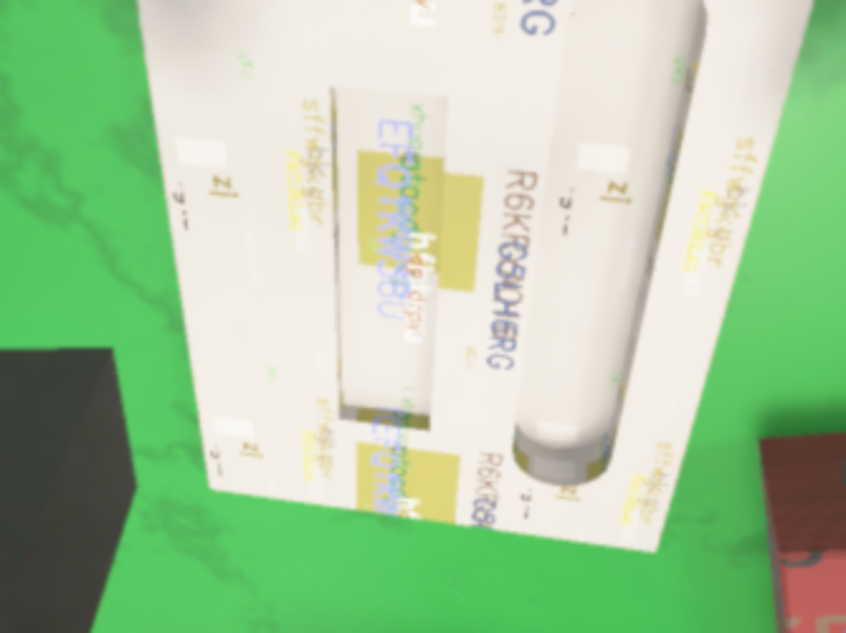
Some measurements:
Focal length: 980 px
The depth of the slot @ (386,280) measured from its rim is 0.4 cm.
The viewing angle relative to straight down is 41 degrees.
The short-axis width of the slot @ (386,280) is 1.7 cm.
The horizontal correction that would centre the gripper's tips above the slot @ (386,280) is 3.4 cm.
